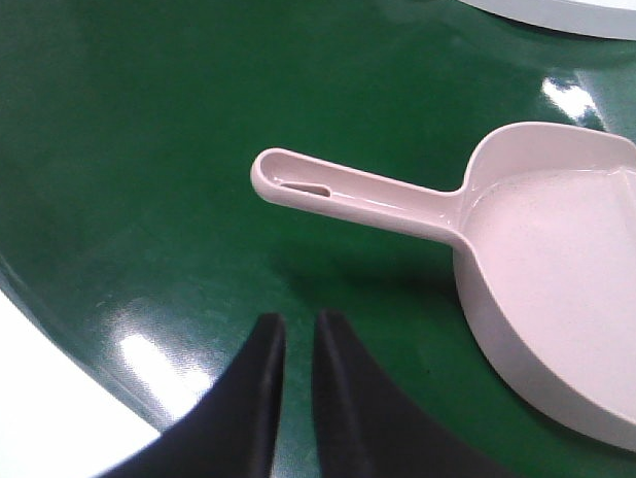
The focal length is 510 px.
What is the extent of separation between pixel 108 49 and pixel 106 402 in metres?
0.344

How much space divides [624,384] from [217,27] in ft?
1.453

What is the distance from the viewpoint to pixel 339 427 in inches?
3.44

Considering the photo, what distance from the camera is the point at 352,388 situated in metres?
0.084

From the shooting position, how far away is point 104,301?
319 millimetres

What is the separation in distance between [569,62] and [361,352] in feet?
1.595

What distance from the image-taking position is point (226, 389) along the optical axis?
0.083 meters

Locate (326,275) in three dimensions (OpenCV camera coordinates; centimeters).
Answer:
(0.6, 2.4, 33.9)

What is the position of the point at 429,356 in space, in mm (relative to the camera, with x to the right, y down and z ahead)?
(67, 70, 311)

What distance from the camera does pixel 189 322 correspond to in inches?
12.40

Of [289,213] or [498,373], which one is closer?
[498,373]

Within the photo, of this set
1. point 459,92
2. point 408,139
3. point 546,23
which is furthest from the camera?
point 546,23

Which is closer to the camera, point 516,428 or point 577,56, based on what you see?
point 516,428

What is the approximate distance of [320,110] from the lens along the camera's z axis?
1.419ft

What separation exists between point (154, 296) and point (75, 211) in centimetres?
9.4

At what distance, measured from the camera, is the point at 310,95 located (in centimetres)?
44.2

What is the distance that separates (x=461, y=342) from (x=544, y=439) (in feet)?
0.214

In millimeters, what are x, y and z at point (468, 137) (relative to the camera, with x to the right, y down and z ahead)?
(124, -84, 421)

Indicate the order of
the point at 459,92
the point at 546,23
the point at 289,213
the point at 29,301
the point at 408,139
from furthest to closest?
the point at 546,23 > the point at 459,92 > the point at 408,139 > the point at 289,213 > the point at 29,301

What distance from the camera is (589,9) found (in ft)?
1.591

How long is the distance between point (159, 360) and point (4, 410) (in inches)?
3.18

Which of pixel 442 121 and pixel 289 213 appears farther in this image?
pixel 442 121

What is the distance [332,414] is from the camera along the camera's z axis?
0.319 ft
